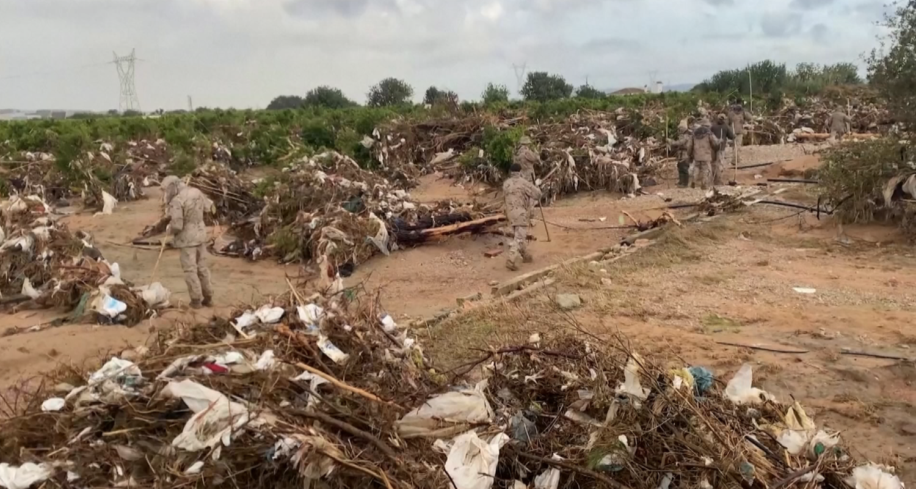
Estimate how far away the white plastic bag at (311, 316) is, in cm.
423.8
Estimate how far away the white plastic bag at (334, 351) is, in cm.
398.2
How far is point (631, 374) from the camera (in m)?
3.78
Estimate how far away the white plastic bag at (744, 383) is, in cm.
410.9
